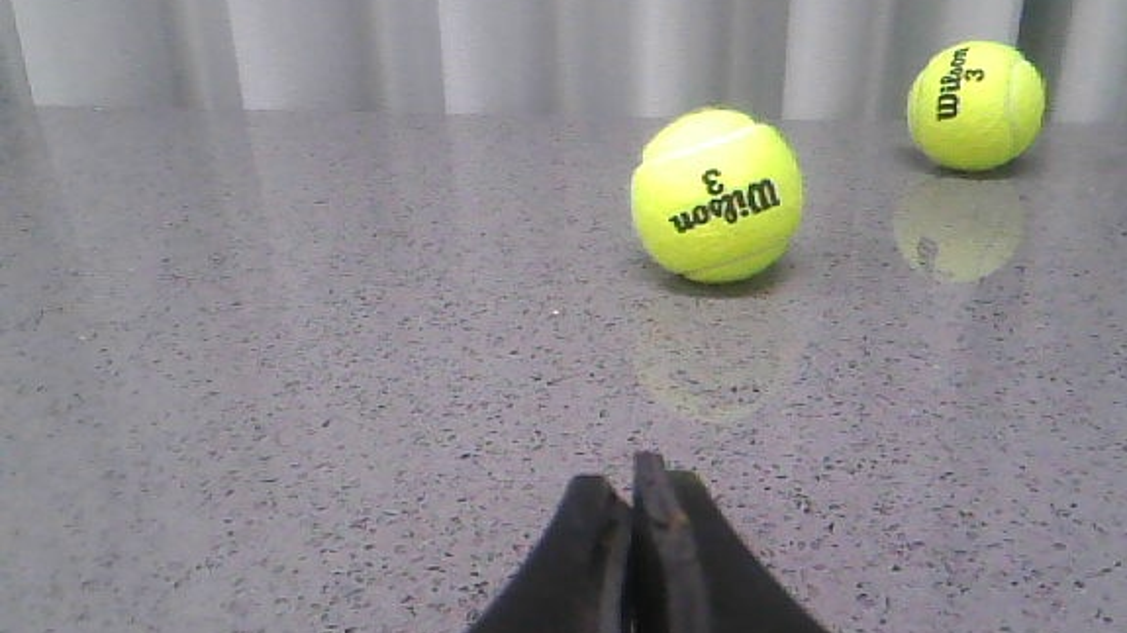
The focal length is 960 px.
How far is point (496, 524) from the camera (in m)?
0.25
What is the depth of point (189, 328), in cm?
35.6
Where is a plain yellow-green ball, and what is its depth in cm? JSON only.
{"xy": [977, 97], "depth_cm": 48.6}
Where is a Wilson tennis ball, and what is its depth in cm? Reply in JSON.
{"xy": [716, 181], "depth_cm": 35.2}
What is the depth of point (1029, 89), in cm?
49.0
